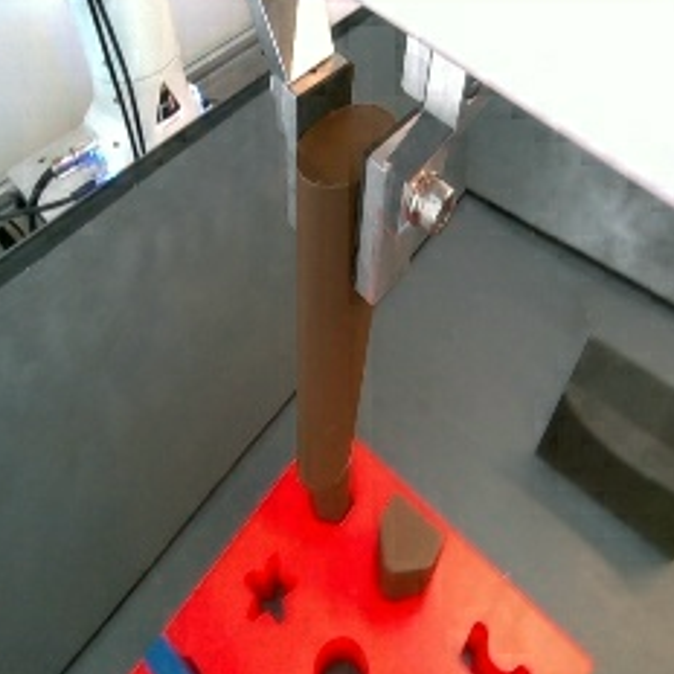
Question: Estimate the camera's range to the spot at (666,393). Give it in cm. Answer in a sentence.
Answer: The photo places the spot at (666,393) at a depth of 43.3 cm.

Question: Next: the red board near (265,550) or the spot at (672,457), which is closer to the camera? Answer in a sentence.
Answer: Between the red board near (265,550) and the spot at (672,457), the one that comes first in depth is the red board near (265,550).

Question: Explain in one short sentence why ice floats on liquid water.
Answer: Ice floats because it is less dense than liquid water.

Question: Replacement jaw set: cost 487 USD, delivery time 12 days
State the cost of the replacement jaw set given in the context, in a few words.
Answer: 487 USD

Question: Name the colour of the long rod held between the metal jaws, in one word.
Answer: Brown

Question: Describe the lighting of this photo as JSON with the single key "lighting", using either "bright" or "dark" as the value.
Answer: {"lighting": "bright"}

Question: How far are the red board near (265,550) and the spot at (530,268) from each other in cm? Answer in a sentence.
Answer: Between the red board near (265,550) and the spot at (530,268), the distance is 40.7 cm.

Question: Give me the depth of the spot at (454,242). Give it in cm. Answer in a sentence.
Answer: The z-distance from the camera to the spot at (454,242) is 58.7 cm.

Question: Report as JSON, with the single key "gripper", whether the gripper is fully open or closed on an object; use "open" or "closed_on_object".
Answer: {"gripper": "closed_on_object"}

